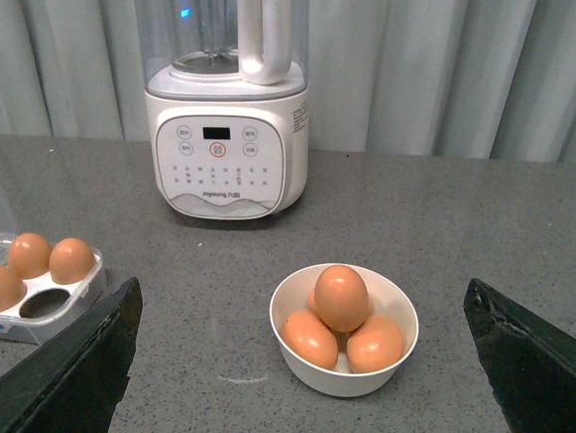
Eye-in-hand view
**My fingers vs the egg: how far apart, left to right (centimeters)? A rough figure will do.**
Right 5 cm

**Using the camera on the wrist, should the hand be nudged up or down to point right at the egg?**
Down

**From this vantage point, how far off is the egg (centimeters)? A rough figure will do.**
30 cm

